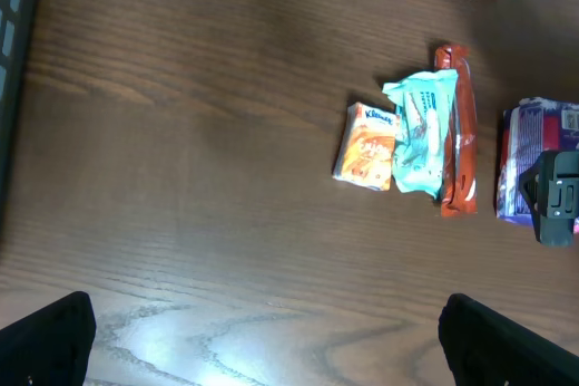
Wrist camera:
The straight-line distance between the gripper tips and the green packet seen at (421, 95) is 305 mm.
Only counting the approach direction, the purple snack bag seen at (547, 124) is forward of the fingertip plane by 264 mm.
To line the gripper up with the purple snack bag, it needs to move 269 mm right.
